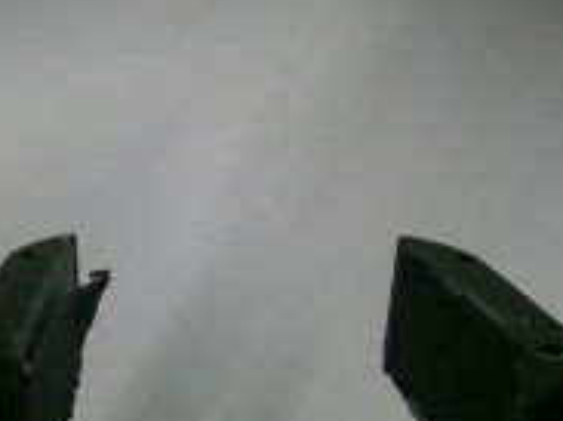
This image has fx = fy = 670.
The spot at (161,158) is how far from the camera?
The spot at (161,158) is at a depth of 22.1cm.
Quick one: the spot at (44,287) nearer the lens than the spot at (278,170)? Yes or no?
Yes.
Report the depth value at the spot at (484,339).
In camera coordinates, the spot at (484,339) has a depth of 8.0cm.
